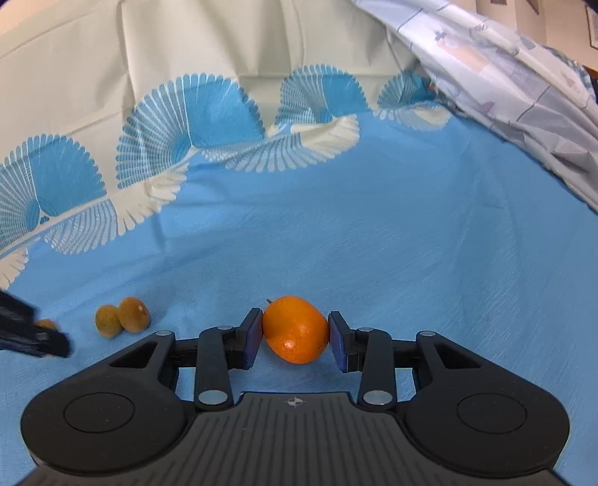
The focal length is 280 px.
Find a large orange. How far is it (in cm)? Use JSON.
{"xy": [295, 329], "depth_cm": 12.1}
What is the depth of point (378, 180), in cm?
31.0
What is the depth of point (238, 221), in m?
0.26
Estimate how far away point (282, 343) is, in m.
0.12
